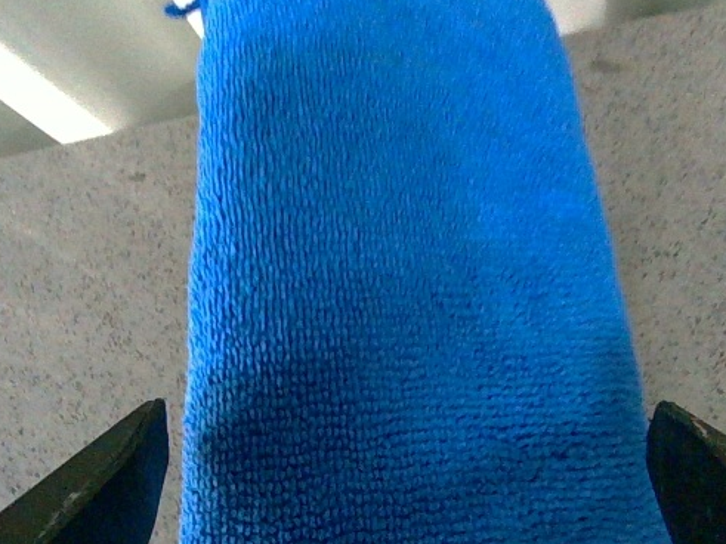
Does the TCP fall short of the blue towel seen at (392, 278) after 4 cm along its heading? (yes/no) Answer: No
